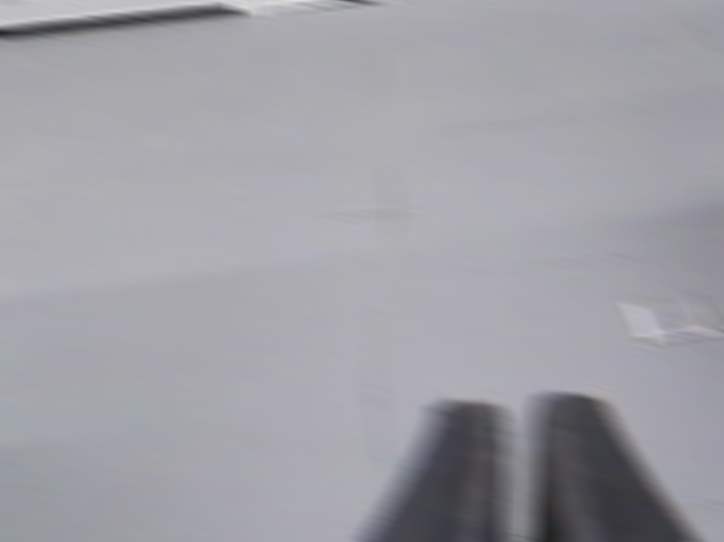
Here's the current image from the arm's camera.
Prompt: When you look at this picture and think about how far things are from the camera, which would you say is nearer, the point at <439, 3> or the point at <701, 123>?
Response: Going with the point at <701, 123>.

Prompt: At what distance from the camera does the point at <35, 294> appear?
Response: Looks like 2.39 metres.

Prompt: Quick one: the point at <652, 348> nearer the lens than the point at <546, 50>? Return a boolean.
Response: true

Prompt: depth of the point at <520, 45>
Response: The camera is 3.39 metres from the point at <520, 45>.

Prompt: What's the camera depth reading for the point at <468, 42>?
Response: About 3.46 metres.

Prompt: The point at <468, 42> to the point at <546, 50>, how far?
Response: Estimated: 0.25 metres.

